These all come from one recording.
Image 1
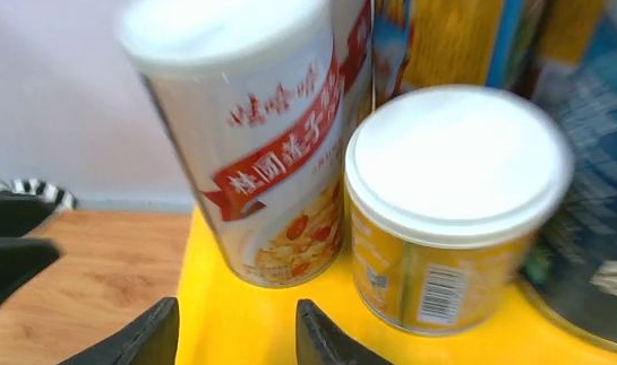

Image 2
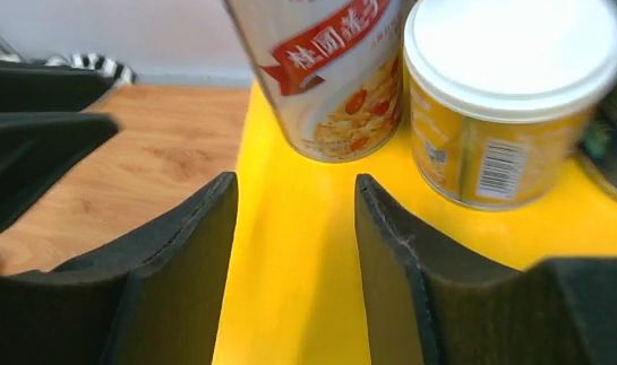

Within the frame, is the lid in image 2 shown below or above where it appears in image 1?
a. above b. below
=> a. above
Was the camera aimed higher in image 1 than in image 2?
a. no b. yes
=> b. yes
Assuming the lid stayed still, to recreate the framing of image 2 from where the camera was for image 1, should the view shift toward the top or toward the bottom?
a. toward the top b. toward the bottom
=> b. toward the bottom
